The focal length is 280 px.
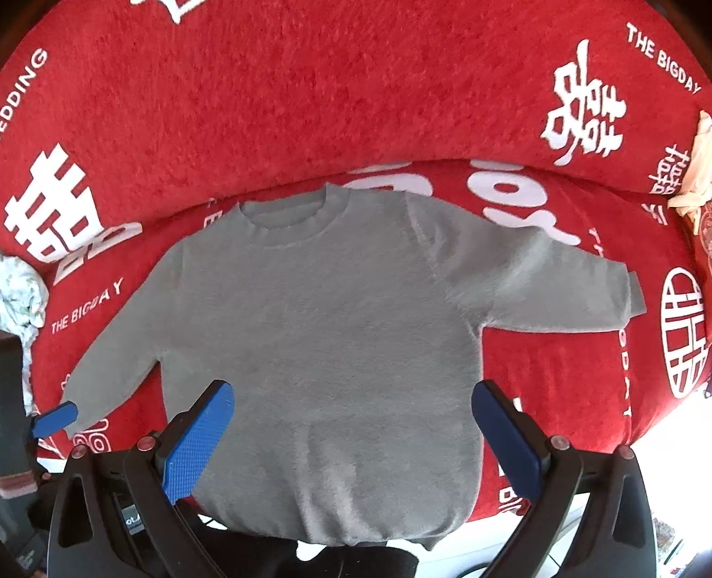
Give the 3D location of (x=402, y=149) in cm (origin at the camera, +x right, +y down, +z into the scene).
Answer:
(6.0, -18.1, 33.2)

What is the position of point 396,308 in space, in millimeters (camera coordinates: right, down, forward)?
(46, 22, 319)

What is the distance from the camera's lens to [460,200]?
36.8cm

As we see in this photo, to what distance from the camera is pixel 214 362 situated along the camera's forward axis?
1.043ft

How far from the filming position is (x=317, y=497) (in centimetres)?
26.0

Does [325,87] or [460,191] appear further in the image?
[460,191]

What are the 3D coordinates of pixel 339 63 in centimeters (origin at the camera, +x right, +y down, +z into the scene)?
(-1.5, -22.4, 21.4)

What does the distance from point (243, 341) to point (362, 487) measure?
0.226 metres

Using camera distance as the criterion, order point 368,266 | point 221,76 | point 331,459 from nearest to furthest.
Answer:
1. point 221,76
2. point 331,459
3. point 368,266

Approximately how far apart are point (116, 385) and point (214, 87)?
1.524 feet

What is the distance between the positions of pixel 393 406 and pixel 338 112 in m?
0.327

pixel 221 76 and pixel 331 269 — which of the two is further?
pixel 331 269

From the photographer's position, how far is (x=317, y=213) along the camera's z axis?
1.207 ft

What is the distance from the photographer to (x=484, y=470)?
264 millimetres

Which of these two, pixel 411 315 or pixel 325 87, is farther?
pixel 411 315

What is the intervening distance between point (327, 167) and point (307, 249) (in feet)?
0.388

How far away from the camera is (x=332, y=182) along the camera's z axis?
15.52 inches

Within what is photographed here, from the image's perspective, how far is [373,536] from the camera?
26.6 cm

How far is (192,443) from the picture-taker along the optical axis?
7.2cm

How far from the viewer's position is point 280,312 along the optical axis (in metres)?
0.331

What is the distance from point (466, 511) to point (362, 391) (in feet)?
0.731

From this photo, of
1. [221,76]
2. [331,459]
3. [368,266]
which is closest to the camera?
[221,76]

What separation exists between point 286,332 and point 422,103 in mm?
307
